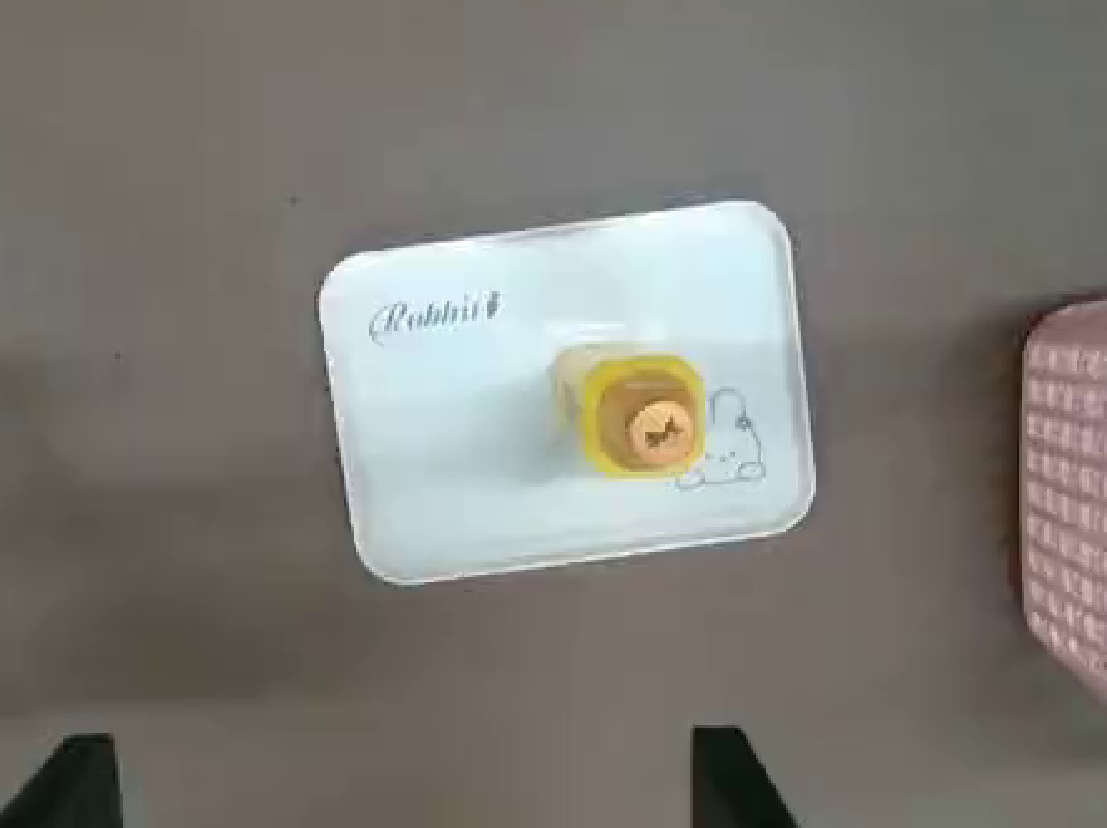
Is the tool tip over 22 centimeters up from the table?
Yes
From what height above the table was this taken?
64 centimeters
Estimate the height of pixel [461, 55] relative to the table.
0 centimeters
